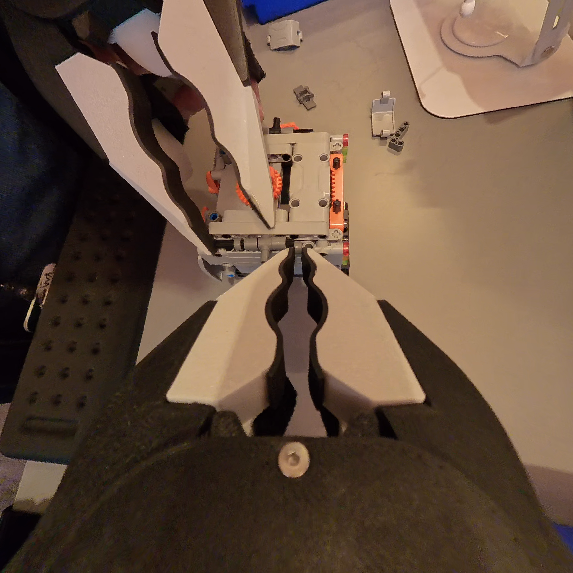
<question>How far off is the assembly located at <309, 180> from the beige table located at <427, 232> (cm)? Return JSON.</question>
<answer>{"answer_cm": 14.6}</answer>
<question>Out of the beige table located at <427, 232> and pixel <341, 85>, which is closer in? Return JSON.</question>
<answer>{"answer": "beige table located at <427, 232>"}</answer>
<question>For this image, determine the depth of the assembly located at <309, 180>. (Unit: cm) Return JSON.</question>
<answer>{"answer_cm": 15.6}</answer>
